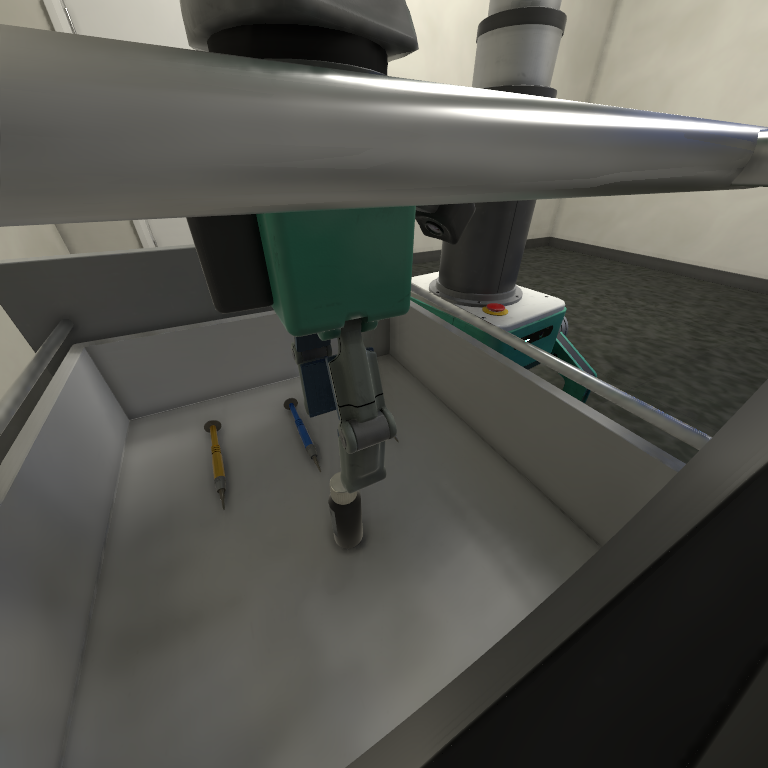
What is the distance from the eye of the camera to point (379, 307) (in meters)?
0.122

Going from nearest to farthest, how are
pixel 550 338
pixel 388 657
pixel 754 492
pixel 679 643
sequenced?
pixel 679 643 < pixel 754 492 < pixel 388 657 < pixel 550 338

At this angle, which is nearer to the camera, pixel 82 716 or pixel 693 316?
pixel 82 716

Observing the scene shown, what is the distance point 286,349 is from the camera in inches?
16.90

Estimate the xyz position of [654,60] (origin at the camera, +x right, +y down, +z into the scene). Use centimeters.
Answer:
(176.9, -211.6, 204.4)

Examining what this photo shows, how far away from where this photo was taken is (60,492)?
8.80 inches

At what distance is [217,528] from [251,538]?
0.109ft

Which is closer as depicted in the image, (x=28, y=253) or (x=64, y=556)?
(x=64, y=556)

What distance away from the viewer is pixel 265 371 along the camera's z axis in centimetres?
43.1

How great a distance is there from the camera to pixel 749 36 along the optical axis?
1.699m

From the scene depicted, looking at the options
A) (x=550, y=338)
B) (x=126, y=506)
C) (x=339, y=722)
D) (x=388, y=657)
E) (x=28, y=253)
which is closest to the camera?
(x=339, y=722)

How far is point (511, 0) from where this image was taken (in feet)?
1.368

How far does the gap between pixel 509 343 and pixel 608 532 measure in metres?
0.172

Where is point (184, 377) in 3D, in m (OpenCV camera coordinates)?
(-0.246, -0.008, 0.385)

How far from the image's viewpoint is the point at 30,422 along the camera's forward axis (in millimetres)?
227

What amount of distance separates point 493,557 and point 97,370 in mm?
433

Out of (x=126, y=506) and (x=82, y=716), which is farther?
(x=126, y=506)

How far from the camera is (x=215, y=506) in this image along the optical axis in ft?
0.937

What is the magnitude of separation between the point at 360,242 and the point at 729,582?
0.412 feet

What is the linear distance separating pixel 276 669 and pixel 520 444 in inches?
10.22

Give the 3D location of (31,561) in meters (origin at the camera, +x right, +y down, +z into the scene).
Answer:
(-0.205, 0.103, 0.182)

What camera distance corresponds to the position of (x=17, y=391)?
21.5cm

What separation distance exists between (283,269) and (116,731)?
265mm
